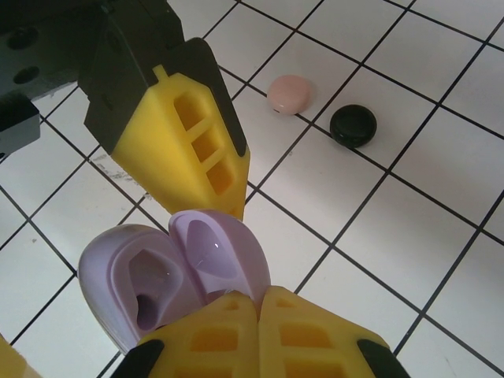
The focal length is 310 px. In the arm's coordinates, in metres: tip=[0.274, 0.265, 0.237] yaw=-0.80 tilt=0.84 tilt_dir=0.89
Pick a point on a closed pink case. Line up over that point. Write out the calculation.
Closed pink case: at (288, 94)
Going straight down, the gripper lands at: (288, 311)
Offset right in the image: about 0.014 m
Offset up in the image: about 0.230 m
Image right, in the arm's axes = (cos(yaw), sin(yaw)) = (cos(-0.80), sin(-0.80)) = (0.697, -0.717)
Image up, in the arm's axes = (-sin(yaw), cos(yaw)) = (0.717, 0.697)
Move = offset right * image right + offset up * image up = 0.014 * (0.697, -0.717) + 0.230 * (0.717, 0.697) = (0.175, 0.150) m
Target = tip + move = (0.274, 0.265) + (0.175, 0.150) = (0.449, 0.415) m
Length of the move = sqrt(0.175^2 + 0.150^2) = 0.230 m
Lined up to begin with (within 0.02 m)? 0.230 >= 0.02, so no
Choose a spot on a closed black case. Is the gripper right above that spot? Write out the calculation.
Closed black case: at (353, 126)
Going straight down, the gripper lands at: (288, 311)
Offset right in the image: about 0.079 m
Offset up in the image: about 0.182 m
Image right, in the arm's axes = (cos(yaw), sin(yaw)) = (cos(-0.80), sin(-0.80)) = (0.697, -0.717)
Image up, in the arm's axes = (-sin(yaw), cos(yaw)) = (0.717, 0.697)
Move = offset right * image right + offset up * image up = 0.079 * (0.697, -0.717) + 0.182 * (0.717, 0.697) = (0.186, 0.070) m
Target = tip + move = (0.274, 0.265) + (0.186, 0.070) = (0.460, 0.335) m
Length of the move = sqrt(0.186^2 + 0.070^2) = 0.199 m
Lined up (within 0.02 m)? 0.199 >= 0.02, so no
